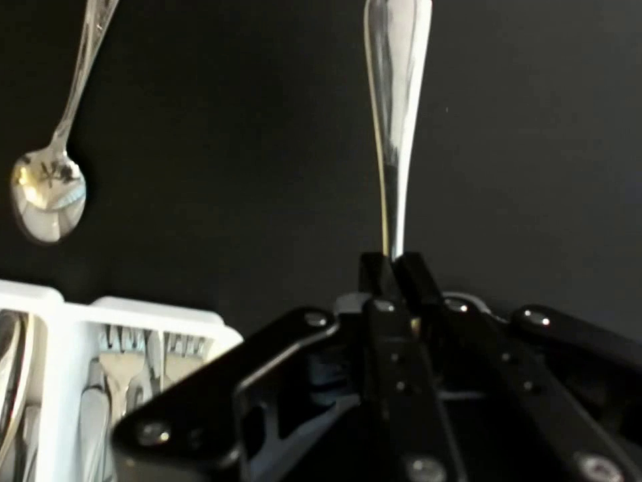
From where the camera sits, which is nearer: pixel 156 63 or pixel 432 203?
pixel 156 63

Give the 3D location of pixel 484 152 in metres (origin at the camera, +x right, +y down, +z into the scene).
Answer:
(0.097, -0.052, 0.294)

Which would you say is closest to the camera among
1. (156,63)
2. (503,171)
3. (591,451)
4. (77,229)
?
(591,451)

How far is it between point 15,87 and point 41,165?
0.133 ft

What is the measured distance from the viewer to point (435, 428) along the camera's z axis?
0.253 feet

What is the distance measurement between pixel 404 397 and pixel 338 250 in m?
0.216

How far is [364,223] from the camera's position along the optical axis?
29.9cm

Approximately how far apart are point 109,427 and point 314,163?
0.210 meters

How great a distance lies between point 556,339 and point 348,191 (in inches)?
7.40

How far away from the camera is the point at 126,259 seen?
0.284 meters

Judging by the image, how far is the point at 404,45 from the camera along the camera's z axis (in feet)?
0.489

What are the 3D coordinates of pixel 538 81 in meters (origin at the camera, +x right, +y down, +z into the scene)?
(0.124, -0.091, 0.284)

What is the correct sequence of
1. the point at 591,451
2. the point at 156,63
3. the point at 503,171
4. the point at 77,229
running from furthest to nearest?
the point at 503,171 > the point at 77,229 > the point at 156,63 > the point at 591,451

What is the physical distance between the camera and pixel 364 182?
0.951 feet

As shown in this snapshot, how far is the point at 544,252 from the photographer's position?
0.322 m

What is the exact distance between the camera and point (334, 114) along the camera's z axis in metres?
0.275

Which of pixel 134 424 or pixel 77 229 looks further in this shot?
pixel 77 229

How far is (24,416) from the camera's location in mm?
297

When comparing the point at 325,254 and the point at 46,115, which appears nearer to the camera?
the point at 46,115

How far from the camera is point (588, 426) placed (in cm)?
7.8

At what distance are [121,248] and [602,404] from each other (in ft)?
0.819

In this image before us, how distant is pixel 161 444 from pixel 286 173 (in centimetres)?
21.3

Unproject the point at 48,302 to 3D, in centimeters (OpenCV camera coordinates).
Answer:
(-14.1, 3.2, 25.0)
